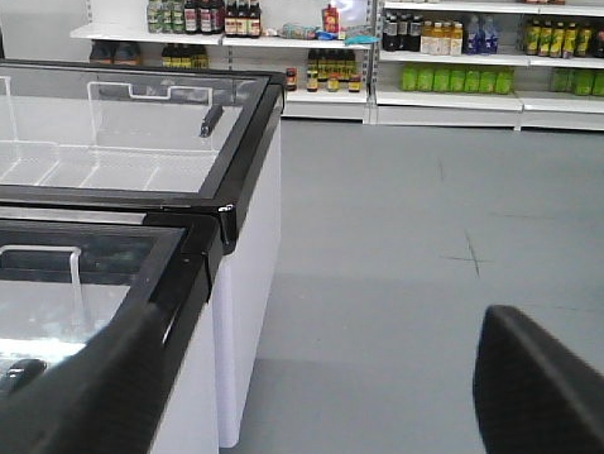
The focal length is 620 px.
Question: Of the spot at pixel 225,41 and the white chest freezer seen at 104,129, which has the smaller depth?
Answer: white chest freezer seen at 104,129

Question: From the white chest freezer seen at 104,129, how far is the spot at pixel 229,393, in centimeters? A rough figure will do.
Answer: 59

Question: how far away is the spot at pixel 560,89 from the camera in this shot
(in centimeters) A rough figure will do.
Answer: 389

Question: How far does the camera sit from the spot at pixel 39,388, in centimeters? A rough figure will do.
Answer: 9

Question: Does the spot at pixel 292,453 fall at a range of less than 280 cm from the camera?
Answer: Yes

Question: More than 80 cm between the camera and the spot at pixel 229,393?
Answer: Yes

